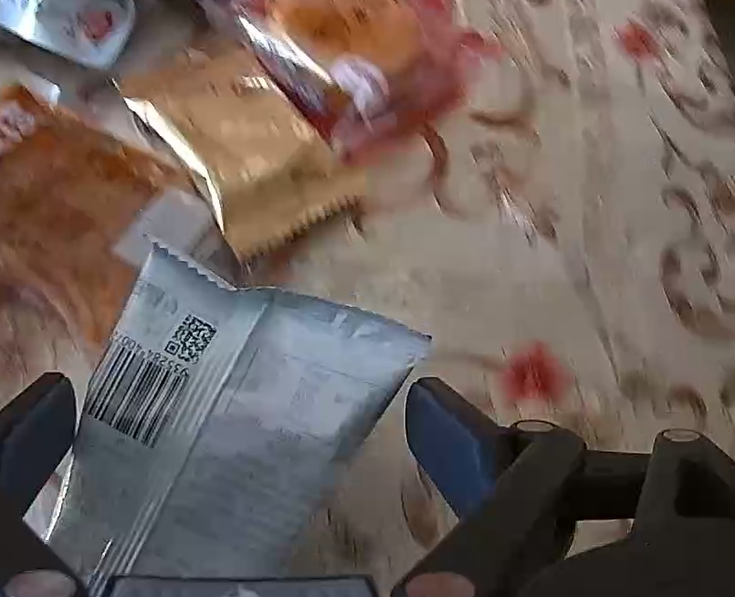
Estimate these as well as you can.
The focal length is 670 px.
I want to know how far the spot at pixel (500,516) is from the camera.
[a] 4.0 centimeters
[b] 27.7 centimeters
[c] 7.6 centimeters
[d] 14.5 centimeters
c

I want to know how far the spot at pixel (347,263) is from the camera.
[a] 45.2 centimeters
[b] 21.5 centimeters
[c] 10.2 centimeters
b

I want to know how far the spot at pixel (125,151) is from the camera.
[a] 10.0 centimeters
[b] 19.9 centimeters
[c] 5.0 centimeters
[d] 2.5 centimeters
b

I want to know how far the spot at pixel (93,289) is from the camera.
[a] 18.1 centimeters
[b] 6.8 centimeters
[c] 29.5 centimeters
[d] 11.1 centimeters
a

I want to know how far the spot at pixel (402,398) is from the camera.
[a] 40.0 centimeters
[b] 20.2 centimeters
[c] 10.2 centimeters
b

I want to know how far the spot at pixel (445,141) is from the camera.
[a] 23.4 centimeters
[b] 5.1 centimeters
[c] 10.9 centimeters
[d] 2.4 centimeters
a

